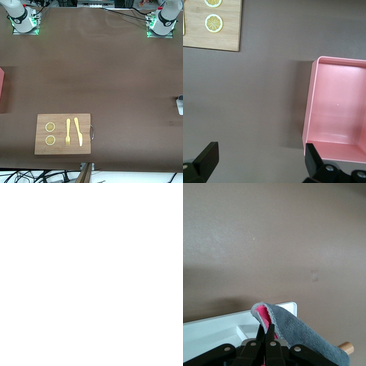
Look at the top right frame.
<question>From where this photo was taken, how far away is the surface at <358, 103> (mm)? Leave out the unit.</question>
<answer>539</answer>
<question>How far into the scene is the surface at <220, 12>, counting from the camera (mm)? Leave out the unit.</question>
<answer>485</answer>
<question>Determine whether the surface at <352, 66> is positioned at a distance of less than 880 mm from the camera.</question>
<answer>Yes.</answer>
